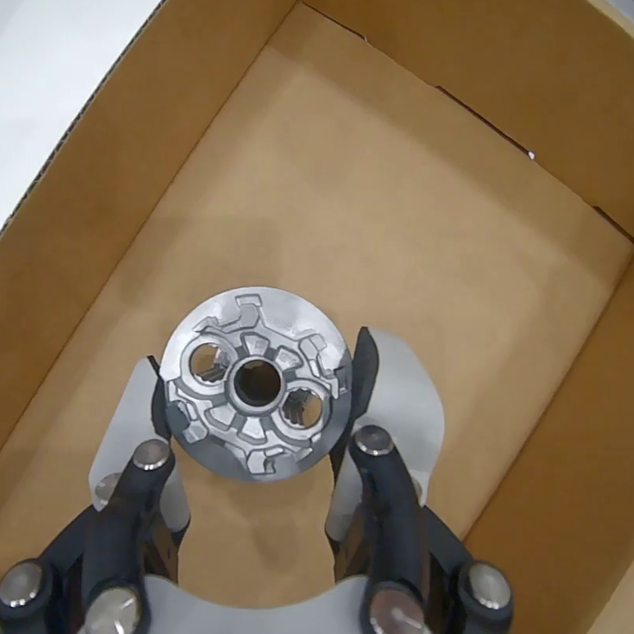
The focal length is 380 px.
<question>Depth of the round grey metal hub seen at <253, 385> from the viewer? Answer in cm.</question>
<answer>10.7</answer>
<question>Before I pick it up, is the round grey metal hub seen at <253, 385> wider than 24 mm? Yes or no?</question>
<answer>Yes</answer>
